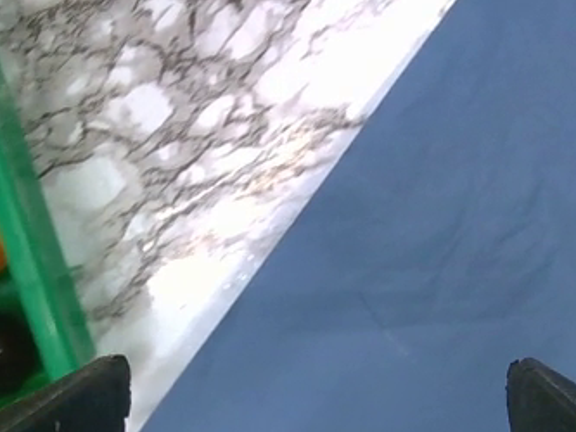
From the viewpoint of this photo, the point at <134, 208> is thirty-three centimetres away.
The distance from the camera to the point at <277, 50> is thirty-two centimetres.
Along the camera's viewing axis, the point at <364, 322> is thirty-three centimetres out.
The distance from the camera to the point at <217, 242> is thirty-three centimetres.
